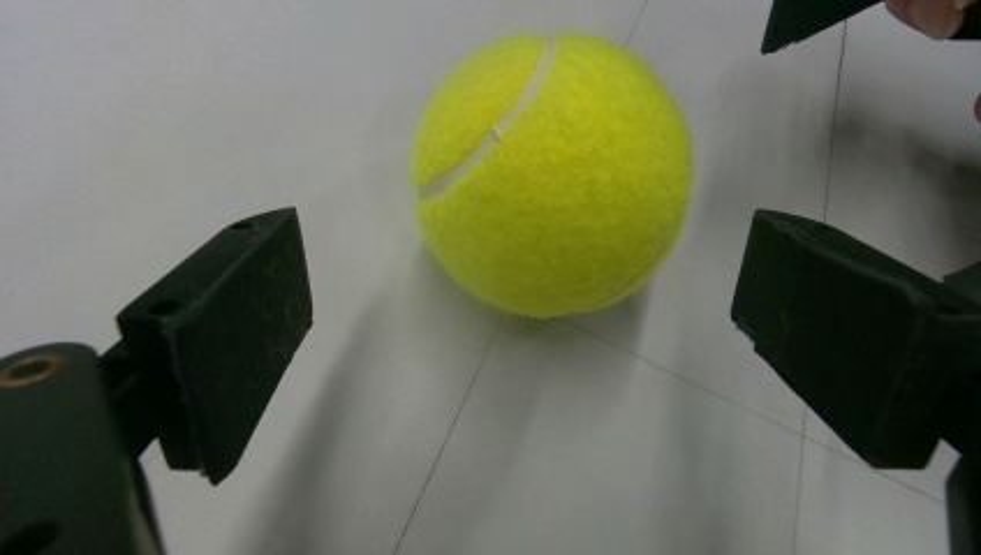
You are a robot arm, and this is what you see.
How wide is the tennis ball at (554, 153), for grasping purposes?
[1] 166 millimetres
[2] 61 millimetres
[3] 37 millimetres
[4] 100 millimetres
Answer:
[2]
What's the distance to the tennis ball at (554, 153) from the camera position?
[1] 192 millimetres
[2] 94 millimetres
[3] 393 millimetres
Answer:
[2]
